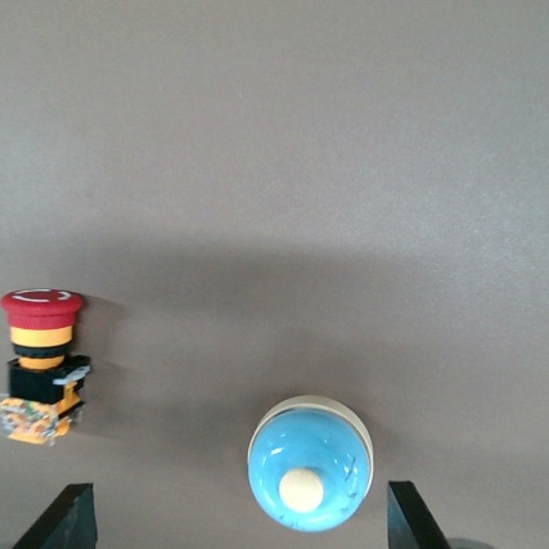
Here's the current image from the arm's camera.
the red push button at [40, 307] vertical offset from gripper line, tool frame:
up: 5 cm
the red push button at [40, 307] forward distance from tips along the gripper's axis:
9 cm
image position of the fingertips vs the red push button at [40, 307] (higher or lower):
lower
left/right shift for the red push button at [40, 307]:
left: 10 cm
